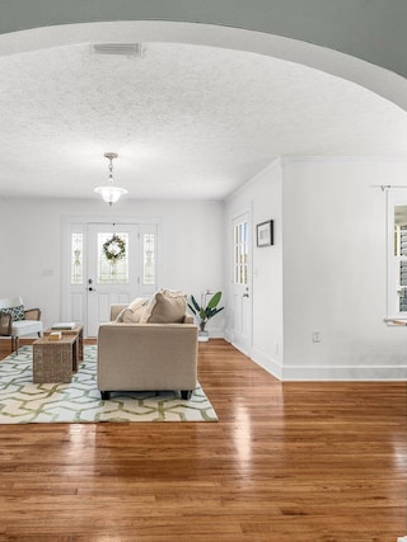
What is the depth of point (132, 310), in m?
4.02
